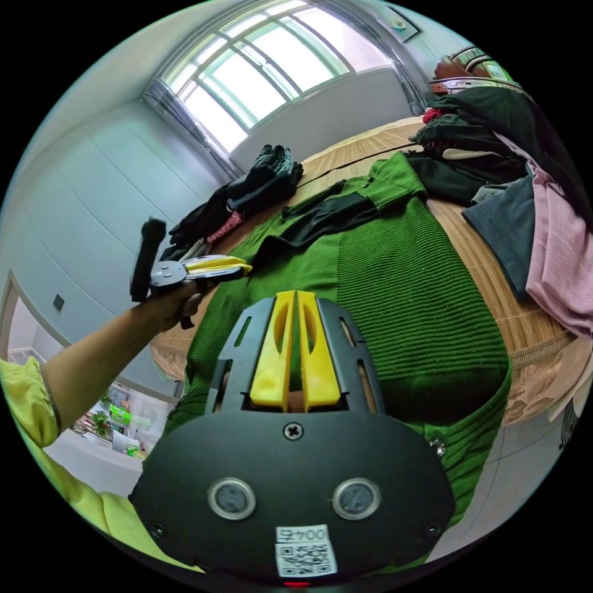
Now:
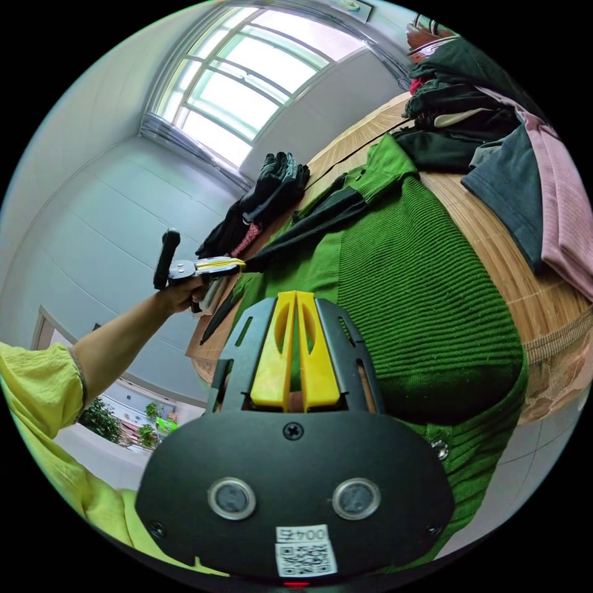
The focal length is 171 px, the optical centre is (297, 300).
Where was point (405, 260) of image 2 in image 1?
[407, 273]
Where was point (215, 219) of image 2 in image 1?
[194, 201]
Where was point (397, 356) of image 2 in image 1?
[401, 359]
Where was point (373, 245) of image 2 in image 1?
[374, 254]
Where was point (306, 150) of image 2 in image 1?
[303, 149]
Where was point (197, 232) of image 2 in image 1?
[174, 212]
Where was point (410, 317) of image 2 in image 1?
[413, 324]
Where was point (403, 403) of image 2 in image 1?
[405, 402]
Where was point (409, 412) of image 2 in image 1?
[410, 411]
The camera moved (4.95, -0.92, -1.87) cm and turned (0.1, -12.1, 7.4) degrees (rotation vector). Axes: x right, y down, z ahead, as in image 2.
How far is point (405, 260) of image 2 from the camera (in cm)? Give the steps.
In image 1: (407, 273)
Lens distortion: too large to triangulate
Depth: about 19.2 cm
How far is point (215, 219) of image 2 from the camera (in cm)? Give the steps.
In image 1: (194, 201)
Lens distortion: too large to triangulate
Depth: about 232.6 cm
